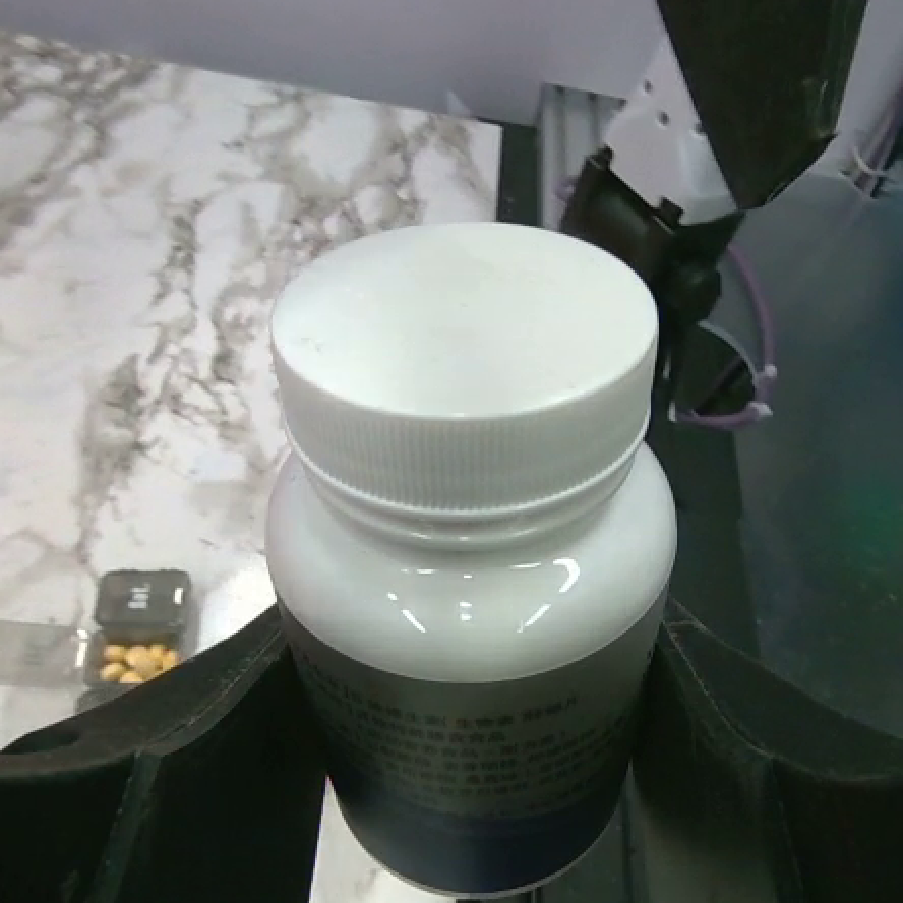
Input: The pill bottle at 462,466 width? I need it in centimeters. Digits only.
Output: 4.6
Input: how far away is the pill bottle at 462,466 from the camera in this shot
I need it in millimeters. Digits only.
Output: 69
